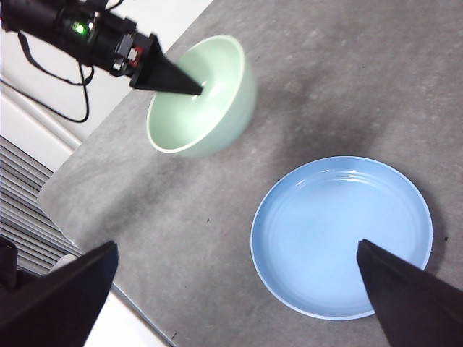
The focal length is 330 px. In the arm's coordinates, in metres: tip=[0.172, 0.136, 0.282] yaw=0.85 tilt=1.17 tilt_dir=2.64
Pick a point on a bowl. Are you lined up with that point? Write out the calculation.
Bowl: pixel (206, 102)
Going straight down, the gripper lands: below the picture
Gap right in the picture ≈ -0.099 m
Gap up in the picture ≈ 0.288 m
Picture right, in the arm's axes = (cos(yaw), sin(yaw)) = (cos(0.85), sin(0.85)) = (0.660, 0.751)
Picture up, in the arm's axes = (-sin(yaw), cos(yaw)) = (-0.751, 0.660)
Move = gap right · picture right + gap up · picture up = -0.099 · (0.660, 0.751) + 0.288 · (-0.751, 0.660) = (-0.282, 0.116) m
Goal = tip + move = (0.172, 0.136) + (-0.282, 0.116) = (-0.110, 0.252) m
Length of the move = √((-0.282)² + 0.116²) = 0.305 m
Lined up (within 0.02 m)? 0.305 ≥ 0.02, so no
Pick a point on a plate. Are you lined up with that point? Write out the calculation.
Plate: pixel (340, 236)
Going straight down, the gripper lands: below the picture
Gap right in the picture ≈ 0.006 m
Gap up in the picture ≈ 0.143 m
Picture right, in the arm's axes = (cos(yaw), sin(yaw)) = (cos(0.85), sin(0.85)) = (0.660, 0.751)
Picture up, in the arm's axes = (-sin(yaw), cos(yaw)) = (-0.751, 0.660)
Move = gap right · picture right + gap up · picture up = 0.006 · (0.660, 0.751) + 0.143 · (-0.751, 0.660) = (-0.103, 0.099) m
Goal = tip + move = (0.172, 0.136) + (-0.103, 0.099) = (0.069, 0.235) m
Length of the move = √((-0.103)² + 0.099²) = 0.143 m
Lined up (within 0.02 m)? 0.143 ≥ 0.02, so no
